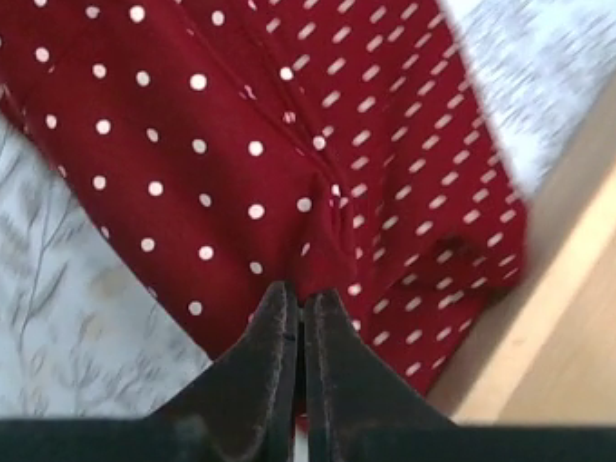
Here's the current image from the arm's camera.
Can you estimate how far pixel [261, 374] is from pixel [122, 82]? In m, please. Approximately 0.163 m
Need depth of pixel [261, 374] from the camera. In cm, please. Approximately 9.4 cm
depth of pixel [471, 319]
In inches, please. Approximately 11.2 in
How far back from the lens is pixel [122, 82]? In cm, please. Approximately 23.2 cm
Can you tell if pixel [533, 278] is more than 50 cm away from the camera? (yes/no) No
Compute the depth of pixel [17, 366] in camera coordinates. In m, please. Approximately 0.281 m
